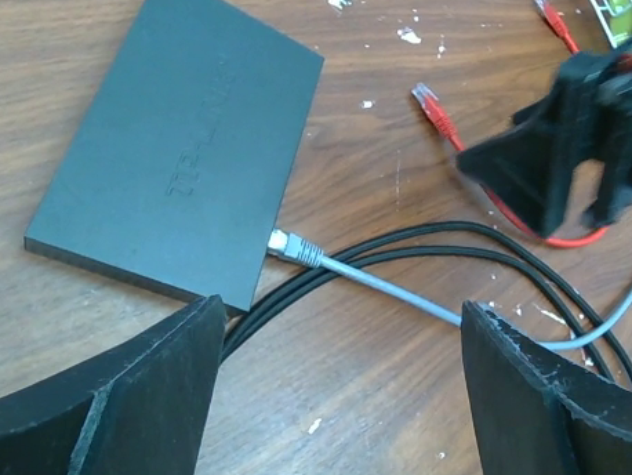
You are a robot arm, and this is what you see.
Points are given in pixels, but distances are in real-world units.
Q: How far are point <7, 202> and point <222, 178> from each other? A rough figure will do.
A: 0.09 metres
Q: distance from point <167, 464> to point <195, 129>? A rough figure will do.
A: 0.19 metres
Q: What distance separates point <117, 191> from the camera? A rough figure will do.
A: 0.25 metres
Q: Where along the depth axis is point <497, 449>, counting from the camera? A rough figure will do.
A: 0.11 metres
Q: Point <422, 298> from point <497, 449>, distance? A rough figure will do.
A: 0.22 metres
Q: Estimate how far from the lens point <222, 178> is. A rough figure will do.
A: 0.27 metres
